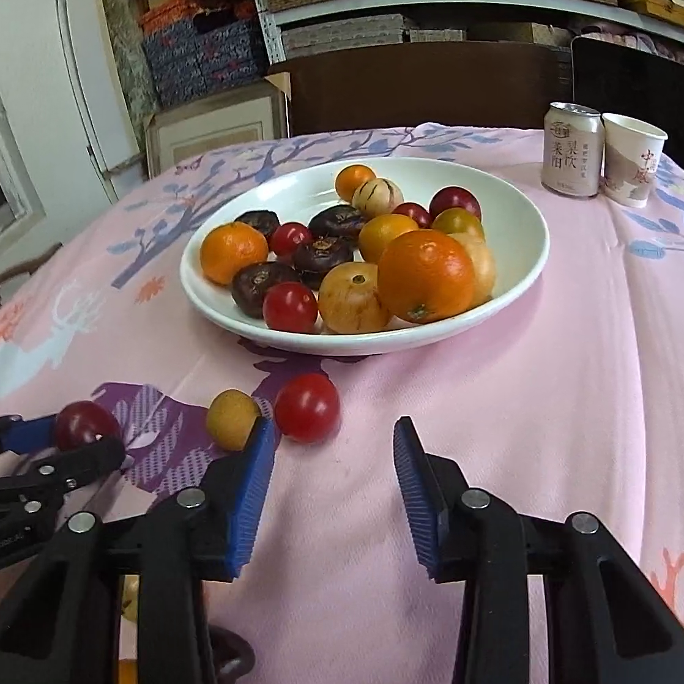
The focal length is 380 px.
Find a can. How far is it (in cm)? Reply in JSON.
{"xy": [572, 128], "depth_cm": 26.1}
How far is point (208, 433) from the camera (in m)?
0.181
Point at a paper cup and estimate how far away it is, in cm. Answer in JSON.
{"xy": [633, 142], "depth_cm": 23.1}
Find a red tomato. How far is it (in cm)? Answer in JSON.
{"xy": [307, 405], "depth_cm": 15.7}
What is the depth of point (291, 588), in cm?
12.0
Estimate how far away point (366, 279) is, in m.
0.190
